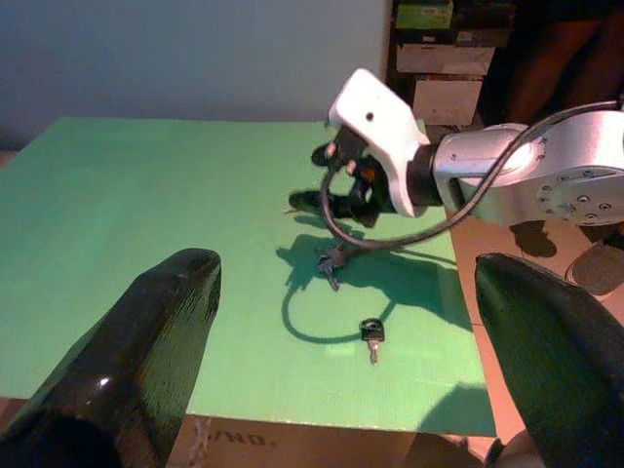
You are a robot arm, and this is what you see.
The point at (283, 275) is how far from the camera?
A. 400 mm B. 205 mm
A
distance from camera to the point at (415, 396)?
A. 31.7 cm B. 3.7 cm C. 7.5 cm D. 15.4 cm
A
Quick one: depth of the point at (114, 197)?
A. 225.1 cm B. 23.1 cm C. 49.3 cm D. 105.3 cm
C
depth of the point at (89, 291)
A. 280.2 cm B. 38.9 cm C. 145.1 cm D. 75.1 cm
B
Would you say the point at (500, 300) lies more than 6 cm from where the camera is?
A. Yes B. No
A
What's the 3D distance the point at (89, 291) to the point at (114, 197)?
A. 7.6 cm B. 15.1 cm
B
